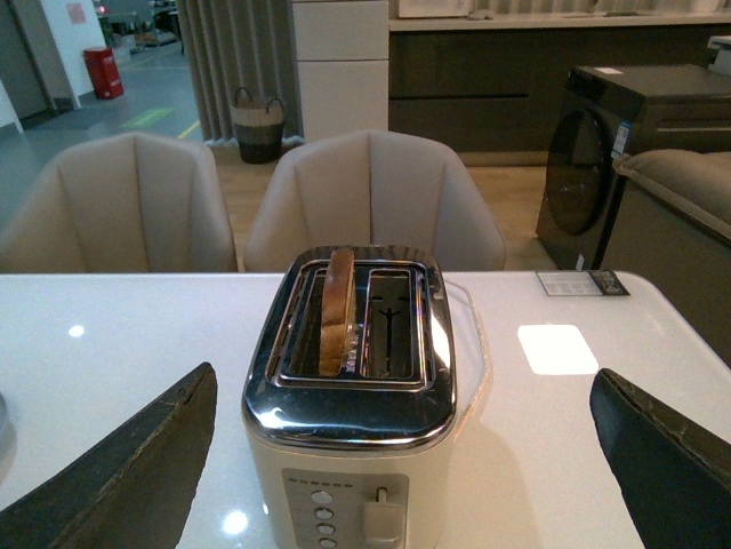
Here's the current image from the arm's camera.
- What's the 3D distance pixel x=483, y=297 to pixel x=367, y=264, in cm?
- I get 34.1 centimeters.
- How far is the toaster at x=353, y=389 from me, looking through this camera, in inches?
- Somewhere near 12.2 inches.
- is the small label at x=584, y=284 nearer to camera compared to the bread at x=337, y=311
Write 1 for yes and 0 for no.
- 0
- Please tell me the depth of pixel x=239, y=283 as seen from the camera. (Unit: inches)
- The depth is 30.9 inches.
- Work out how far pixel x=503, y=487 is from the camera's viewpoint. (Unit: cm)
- Pixel x=503, y=487 sits about 45.3 centimeters away.
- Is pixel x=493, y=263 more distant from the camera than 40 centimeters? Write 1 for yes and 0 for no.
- 1
